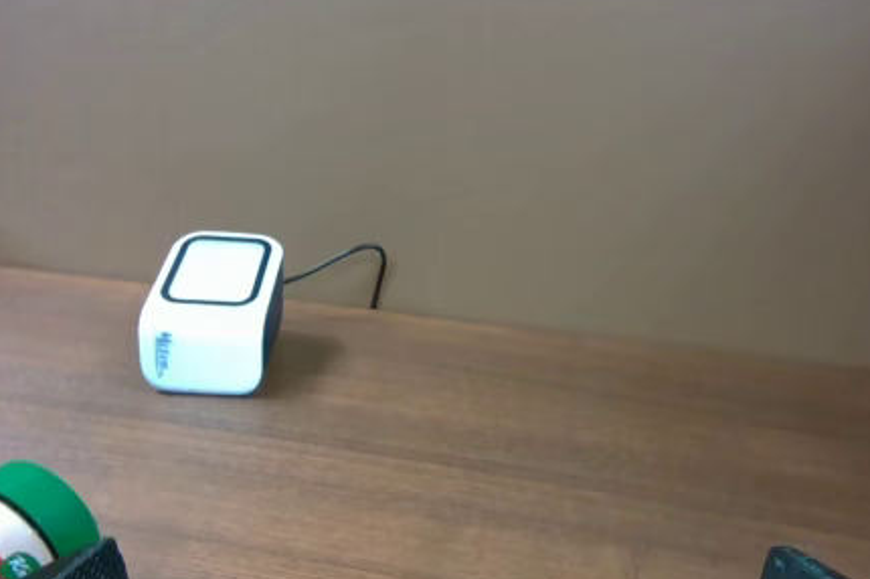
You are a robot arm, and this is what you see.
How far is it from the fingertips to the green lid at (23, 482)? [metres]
0.267 metres
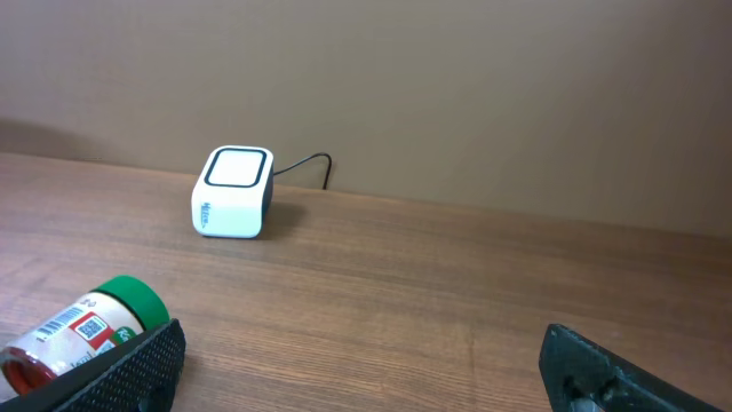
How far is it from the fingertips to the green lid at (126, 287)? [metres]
0.267 metres
